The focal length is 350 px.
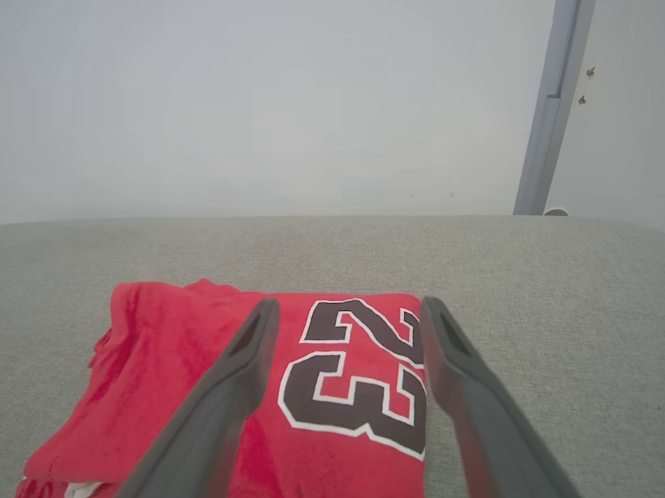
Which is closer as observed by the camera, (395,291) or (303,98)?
(395,291)

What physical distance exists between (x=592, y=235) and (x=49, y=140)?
86.4cm

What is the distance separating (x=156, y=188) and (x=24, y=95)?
26.0 centimetres

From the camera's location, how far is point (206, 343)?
0.211 meters

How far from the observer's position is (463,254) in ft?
1.114

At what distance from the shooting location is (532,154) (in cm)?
54.7

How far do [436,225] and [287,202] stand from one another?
0.333 meters

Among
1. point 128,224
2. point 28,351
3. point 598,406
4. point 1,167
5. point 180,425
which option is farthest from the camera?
point 1,167

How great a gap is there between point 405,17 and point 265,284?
16.26 inches

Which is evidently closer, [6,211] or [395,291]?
[395,291]

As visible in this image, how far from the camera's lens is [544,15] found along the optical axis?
1.440 feet

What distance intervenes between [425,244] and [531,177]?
33.8 cm

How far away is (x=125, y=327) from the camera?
22.5 centimetres

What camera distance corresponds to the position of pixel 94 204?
2.288 feet

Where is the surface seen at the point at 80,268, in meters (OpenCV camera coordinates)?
(-0.279, 0.022, 0.382)

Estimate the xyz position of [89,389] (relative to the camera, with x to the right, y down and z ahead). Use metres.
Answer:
(-0.143, 0.083, 0.201)

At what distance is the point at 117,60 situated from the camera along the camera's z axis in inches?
20.98

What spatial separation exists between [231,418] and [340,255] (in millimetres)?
286

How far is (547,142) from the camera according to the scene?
53.4 cm

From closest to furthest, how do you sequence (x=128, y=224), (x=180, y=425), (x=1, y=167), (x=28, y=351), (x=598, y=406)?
(x=180, y=425), (x=598, y=406), (x=28, y=351), (x=128, y=224), (x=1, y=167)

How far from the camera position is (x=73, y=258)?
40.6 cm

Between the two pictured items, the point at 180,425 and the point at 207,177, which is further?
the point at 207,177

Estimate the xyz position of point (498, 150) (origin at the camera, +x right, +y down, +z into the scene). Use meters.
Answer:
(0.271, -0.160, 0.548)
